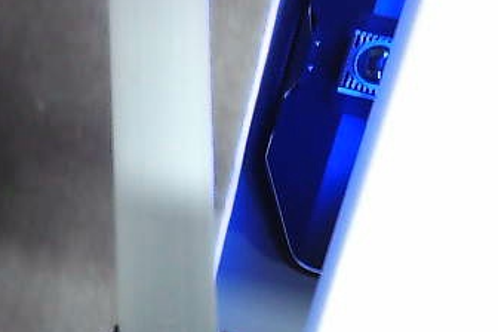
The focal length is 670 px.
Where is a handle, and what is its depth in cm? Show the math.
Location: (162, 163)
Endpoints: (114, 165), (212, 163)
Apparent span = √((212 - 114)² + (165 - 163)²) = 98 px
Actual span ≈ 1.7 cm
Distance = focal length · actual span / apparent span = 670 · 1.7 / 98 = 11.6 cm
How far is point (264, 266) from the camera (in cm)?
105.1
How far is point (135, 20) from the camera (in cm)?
11.3
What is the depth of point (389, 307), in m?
0.23
